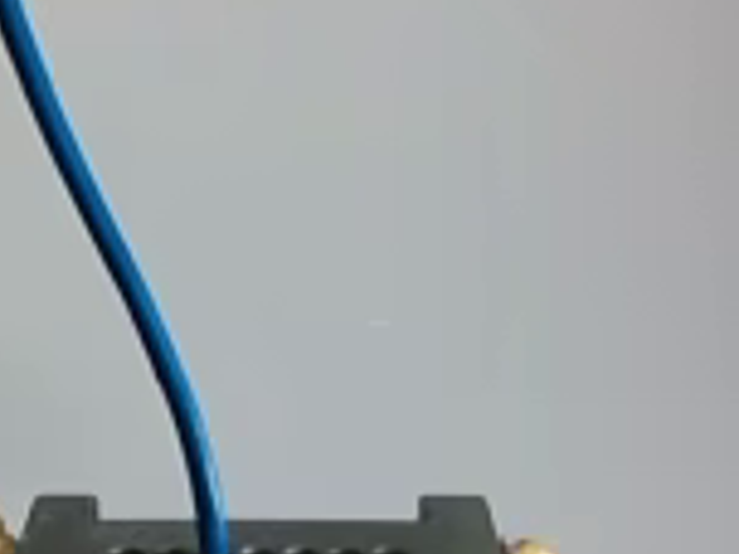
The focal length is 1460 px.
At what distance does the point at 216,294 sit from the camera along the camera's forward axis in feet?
1.208

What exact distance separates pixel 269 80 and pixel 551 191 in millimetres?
89

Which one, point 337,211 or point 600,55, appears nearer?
point 337,211

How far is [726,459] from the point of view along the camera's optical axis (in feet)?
1.464

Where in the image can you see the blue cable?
[80, 187]

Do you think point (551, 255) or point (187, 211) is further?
point (551, 255)

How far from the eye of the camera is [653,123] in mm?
427

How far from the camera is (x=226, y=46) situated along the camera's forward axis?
0.367 m

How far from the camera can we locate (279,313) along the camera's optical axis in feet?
1.239

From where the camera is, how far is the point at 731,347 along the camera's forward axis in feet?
1.455

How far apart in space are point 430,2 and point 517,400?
4.38 inches

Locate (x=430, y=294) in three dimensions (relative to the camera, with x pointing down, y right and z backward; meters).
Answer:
(0.005, 0.016, -0.398)

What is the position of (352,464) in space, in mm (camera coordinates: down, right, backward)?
(50, -4, -391)

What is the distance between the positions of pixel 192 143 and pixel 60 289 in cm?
4.9

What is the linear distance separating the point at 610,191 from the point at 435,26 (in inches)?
2.79

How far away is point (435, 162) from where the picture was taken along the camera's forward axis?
39.6 cm

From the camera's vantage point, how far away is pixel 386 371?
39.4 cm
